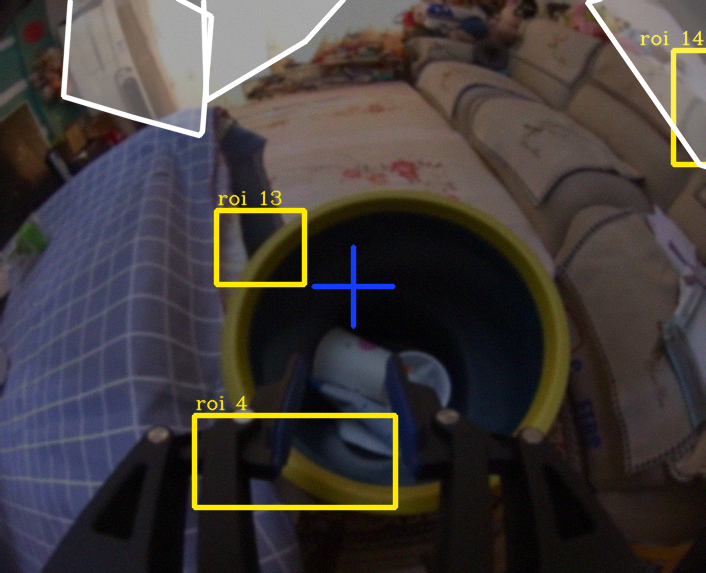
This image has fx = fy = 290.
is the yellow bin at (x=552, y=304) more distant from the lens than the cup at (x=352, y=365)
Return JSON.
{"estimate": false}
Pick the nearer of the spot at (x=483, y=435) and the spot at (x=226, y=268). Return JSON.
{"estimate": "spot at (x=483, y=435)"}
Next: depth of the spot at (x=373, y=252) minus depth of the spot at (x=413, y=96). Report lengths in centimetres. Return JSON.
{"estimate_cm": -129.4}
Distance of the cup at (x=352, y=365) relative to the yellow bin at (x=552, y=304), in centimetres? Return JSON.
{"estimate_cm": 19.8}
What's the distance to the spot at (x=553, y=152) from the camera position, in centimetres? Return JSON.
{"estimate_cm": 64.3}
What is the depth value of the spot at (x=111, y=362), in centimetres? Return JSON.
{"estimate_cm": 11.4}
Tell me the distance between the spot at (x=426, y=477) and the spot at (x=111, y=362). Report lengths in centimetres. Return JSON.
{"estimate_cm": 16.5}
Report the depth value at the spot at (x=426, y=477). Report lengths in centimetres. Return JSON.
{"estimate_cm": 6.3}
